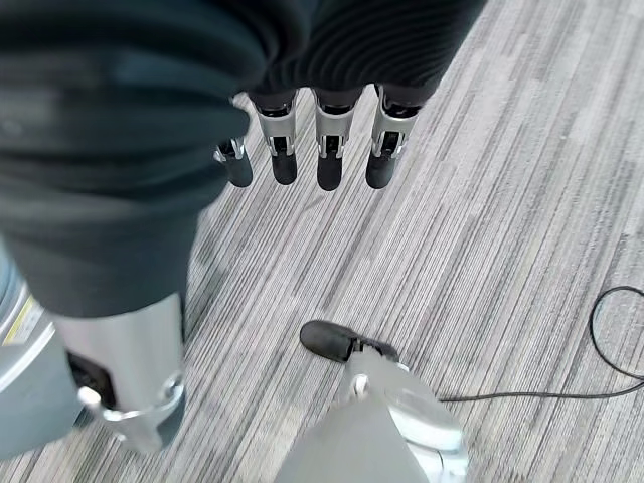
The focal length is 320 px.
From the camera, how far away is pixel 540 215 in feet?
1.956

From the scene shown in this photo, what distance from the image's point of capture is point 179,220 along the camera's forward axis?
62mm

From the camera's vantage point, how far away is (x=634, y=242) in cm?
57.3

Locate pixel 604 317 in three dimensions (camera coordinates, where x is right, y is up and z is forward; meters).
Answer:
(0.533, -0.111, 0.562)

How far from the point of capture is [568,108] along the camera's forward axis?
62.2cm

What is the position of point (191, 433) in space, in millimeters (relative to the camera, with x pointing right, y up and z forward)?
(-214, -330, 587)

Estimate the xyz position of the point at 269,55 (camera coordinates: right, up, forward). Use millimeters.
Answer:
(-8, 40, 64)

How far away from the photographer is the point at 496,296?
583 millimetres

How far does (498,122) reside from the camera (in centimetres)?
62.8

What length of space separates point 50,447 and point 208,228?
521mm

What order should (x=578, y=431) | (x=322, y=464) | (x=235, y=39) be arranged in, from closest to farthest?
(x=235, y=39) < (x=322, y=464) < (x=578, y=431)

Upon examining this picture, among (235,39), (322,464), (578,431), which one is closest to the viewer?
(235,39)

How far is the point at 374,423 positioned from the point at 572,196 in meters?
0.620

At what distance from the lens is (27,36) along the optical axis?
0.040 meters

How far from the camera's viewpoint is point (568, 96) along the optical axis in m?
0.626

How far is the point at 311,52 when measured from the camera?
0.078 metres

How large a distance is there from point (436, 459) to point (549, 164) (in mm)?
606

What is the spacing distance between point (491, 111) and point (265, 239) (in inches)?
20.50

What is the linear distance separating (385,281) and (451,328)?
145 millimetres

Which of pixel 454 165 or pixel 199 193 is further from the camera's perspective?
pixel 454 165

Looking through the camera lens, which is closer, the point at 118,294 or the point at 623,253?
the point at 118,294

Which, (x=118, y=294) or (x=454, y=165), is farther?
(x=454, y=165)

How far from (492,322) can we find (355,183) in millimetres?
363
